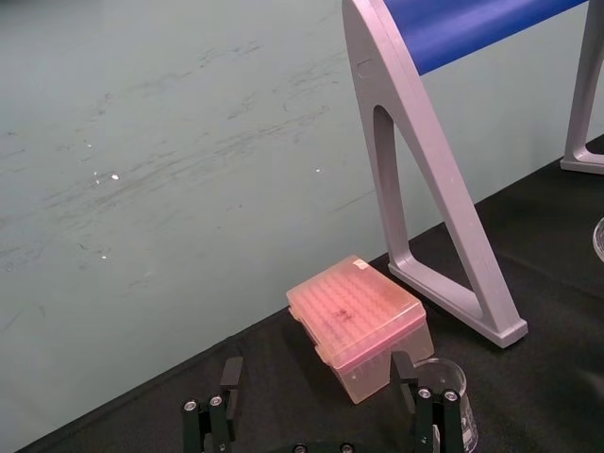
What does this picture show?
A robot gripper's dark fingers reach toward a translucent pink box and a clear glass on a black surface, next to a slanted grey stand.
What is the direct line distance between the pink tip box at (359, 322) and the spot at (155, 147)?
48.8 cm
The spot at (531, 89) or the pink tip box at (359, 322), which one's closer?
The pink tip box at (359, 322)
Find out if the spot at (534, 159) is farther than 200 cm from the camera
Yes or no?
No
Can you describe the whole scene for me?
A black-covered surface runs along a scuffed grey-green wall, with a translucent pink pipette tip box and a clear glass container on it. Behind them, angled grey supports hold up a blue bar or panel. The dark fingers of a gripper stick into view along the bottom edge.
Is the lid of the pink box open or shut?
The lid is shut.
